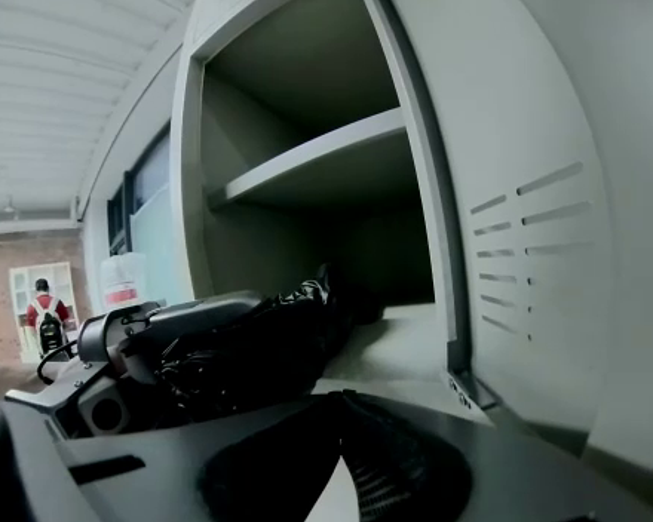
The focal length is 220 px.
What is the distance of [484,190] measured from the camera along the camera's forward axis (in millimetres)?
83

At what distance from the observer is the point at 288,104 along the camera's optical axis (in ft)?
1.317

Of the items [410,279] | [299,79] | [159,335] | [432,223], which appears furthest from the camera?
[410,279]

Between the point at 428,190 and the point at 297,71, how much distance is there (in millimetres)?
361

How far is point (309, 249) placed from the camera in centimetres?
45.2

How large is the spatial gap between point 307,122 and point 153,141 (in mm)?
2484

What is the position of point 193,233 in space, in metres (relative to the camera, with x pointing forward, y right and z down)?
(0.239, -0.151, -0.033)

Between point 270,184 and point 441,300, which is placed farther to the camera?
point 270,184

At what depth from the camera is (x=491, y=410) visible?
0.241 ft

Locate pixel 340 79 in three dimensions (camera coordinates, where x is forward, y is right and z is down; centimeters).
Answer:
(35.1, 2.0, -33.3)

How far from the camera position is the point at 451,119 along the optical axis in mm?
95

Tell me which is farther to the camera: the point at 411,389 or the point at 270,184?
the point at 270,184

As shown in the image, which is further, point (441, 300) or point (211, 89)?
point (211, 89)

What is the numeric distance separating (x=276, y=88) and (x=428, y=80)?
347 mm

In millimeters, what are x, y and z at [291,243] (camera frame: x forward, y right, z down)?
(401, -63, -31)

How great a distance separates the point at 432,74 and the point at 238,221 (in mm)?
272

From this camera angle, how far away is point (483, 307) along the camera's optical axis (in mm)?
95

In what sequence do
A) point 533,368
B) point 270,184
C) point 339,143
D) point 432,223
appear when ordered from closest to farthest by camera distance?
point 533,368 < point 432,223 < point 339,143 < point 270,184

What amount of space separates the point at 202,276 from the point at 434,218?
23.9 centimetres

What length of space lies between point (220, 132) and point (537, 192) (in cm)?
35.4

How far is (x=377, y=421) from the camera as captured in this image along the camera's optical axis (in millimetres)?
72

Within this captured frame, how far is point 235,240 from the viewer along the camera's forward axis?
0.949ft

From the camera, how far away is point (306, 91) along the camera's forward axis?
1.222ft
